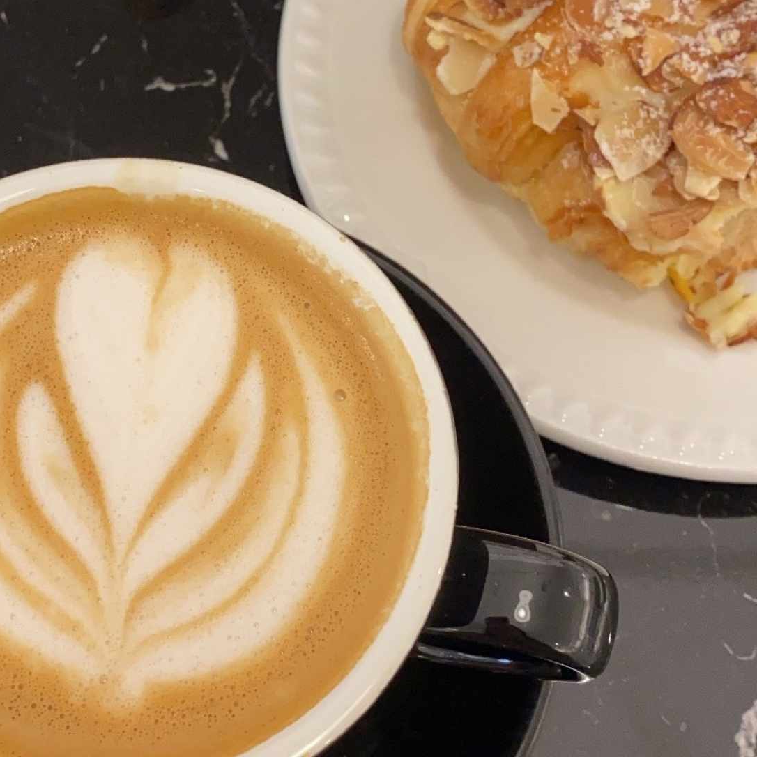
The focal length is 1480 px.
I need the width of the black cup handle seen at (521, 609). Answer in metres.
I'd say 0.021 metres.
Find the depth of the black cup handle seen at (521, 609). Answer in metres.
Somewhere near 0.235 metres.
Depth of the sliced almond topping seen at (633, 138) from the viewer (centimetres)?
Its depth is about 27.9 centimetres.
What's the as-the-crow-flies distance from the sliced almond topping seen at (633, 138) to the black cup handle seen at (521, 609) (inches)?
It's about 3.8 inches.
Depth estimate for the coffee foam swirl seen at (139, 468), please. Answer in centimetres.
It's about 23.8 centimetres away.
